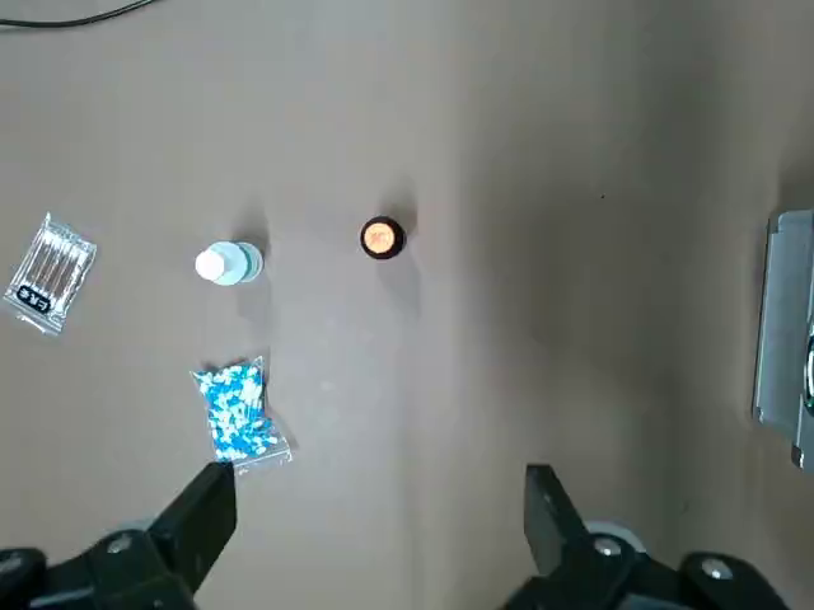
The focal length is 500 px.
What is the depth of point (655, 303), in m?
0.575
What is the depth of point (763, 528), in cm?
60.7
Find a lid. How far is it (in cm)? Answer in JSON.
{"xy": [782, 333], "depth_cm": 53.7}
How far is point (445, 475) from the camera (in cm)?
60.8
